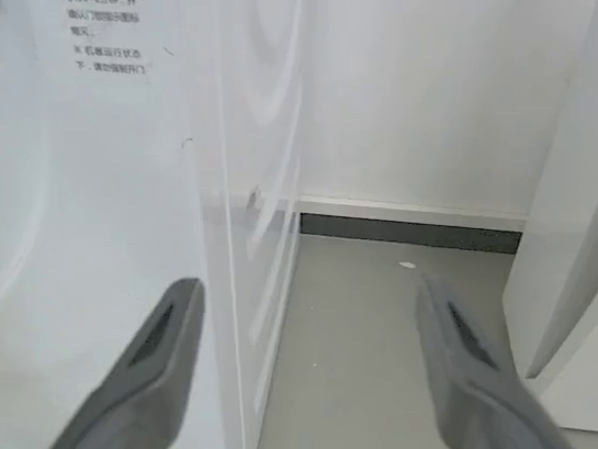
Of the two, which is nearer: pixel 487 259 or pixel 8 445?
pixel 8 445

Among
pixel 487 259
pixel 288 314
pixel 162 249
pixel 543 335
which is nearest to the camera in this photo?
pixel 162 249

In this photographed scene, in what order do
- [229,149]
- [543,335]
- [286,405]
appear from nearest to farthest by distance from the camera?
[229,149] → [543,335] → [286,405]

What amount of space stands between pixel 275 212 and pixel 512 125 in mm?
383

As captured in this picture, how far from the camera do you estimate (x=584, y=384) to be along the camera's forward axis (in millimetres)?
535

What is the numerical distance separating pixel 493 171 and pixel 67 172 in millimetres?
659

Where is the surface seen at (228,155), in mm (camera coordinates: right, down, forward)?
(-41, -40, 318)

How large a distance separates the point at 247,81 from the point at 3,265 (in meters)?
0.19

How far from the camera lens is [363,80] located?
29.28 inches

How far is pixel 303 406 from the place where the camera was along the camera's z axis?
0.62 meters

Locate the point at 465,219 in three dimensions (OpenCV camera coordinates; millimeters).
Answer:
(258, -8, 841)

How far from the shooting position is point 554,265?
548 mm

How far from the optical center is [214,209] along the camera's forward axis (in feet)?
0.96

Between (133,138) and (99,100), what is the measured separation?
0.02 m

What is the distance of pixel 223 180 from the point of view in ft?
1.02

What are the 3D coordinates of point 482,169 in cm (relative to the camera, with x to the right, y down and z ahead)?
(26.5, -7.9, 79.0)

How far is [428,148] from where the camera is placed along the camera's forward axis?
0.79 m

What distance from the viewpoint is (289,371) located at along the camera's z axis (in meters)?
0.67

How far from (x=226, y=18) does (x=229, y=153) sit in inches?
2.91

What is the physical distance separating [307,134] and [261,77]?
0.39 metres

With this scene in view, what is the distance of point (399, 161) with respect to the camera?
80.6 cm

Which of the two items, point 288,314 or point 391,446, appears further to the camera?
point 288,314

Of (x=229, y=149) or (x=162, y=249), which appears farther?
(x=229, y=149)
